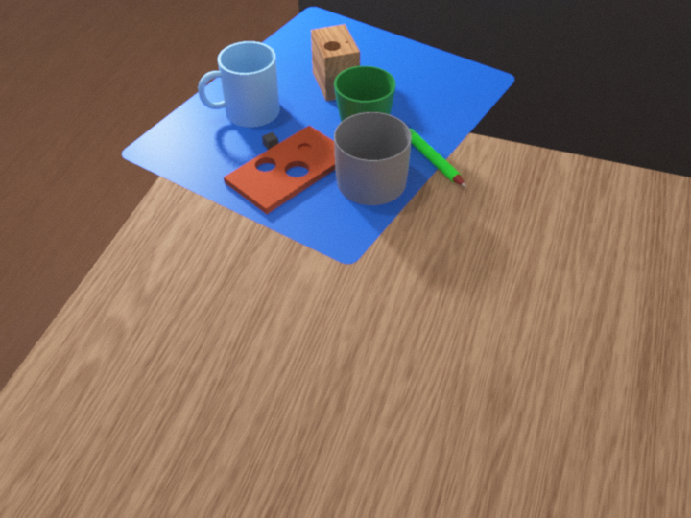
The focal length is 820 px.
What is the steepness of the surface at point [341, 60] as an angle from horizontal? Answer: 89°
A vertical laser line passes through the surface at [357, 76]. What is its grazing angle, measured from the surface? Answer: 6°
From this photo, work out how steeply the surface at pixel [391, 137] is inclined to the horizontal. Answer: 89°
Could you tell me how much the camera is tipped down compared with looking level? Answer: 47°
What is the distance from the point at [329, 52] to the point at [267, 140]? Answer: 0.17 meters
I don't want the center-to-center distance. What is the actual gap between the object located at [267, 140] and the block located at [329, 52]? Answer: 0.12 meters
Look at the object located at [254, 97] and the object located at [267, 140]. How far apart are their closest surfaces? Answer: 0.04 meters
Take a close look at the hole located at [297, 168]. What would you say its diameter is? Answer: 0.04 meters
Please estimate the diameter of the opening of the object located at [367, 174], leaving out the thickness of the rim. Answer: 0.10 meters
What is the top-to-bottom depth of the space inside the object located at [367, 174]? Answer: 0.08 meters
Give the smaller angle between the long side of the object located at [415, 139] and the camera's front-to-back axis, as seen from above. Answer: 31°
